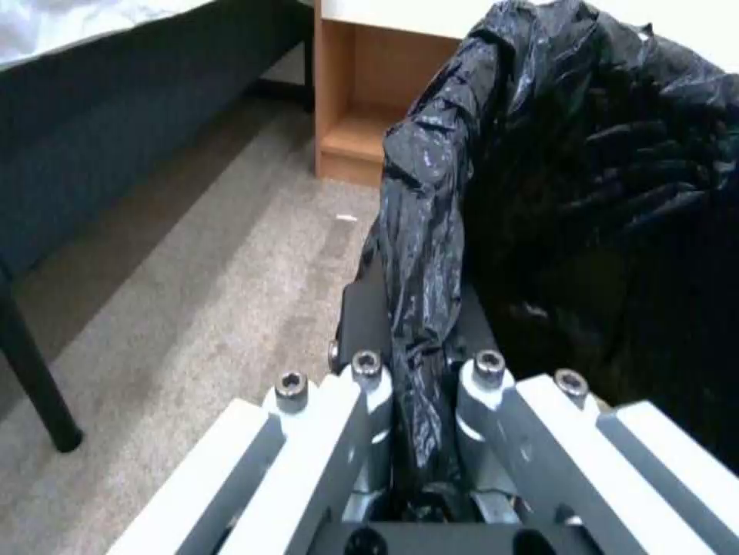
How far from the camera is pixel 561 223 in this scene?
190 millimetres

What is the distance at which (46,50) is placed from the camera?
29.0 cm

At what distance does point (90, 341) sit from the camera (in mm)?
566

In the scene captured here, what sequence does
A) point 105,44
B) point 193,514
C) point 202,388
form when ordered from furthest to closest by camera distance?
point 202,388, point 105,44, point 193,514

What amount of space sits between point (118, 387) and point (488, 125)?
56.7cm

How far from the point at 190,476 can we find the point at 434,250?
0.07 meters

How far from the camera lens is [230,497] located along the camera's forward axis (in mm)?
71

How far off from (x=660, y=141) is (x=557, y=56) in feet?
0.20

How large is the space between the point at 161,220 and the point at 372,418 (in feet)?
2.72

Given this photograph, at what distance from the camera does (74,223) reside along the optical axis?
408mm

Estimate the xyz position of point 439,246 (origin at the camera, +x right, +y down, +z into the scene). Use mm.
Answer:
(21, -7, 111)

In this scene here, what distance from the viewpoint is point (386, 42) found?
1059mm

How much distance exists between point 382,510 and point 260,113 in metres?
1.23

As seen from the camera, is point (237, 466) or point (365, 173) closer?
point (237, 466)

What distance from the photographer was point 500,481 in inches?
3.54

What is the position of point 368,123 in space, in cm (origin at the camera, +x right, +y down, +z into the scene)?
(-0.1, -31.1, 101.5)

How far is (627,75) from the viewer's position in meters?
0.15

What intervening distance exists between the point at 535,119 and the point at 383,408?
0.12 m

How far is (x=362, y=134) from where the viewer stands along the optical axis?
965 mm

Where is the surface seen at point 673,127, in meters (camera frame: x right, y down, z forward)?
(0.132, -0.048, 0.160)

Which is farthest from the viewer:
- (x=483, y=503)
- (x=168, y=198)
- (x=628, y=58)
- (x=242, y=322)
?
(x=168, y=198)

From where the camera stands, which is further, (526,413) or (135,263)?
(135,263)

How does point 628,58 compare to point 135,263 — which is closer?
point 628,58
